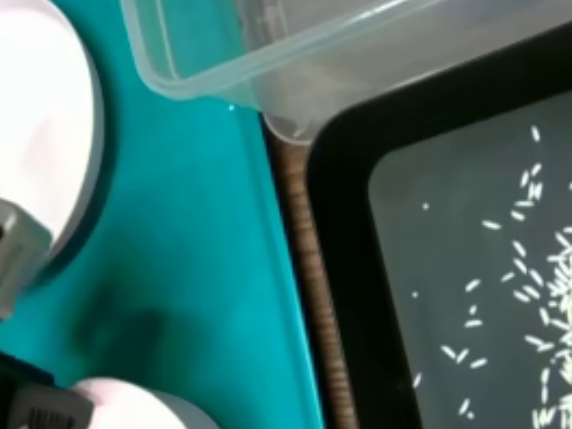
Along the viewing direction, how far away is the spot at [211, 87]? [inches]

9 in.

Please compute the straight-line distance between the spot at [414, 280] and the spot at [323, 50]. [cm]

11 cm.

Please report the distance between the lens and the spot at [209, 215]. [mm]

343 mm.

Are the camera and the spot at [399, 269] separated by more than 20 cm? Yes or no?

Yes.

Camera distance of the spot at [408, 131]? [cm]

29 cm.

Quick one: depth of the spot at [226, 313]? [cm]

33 cm.

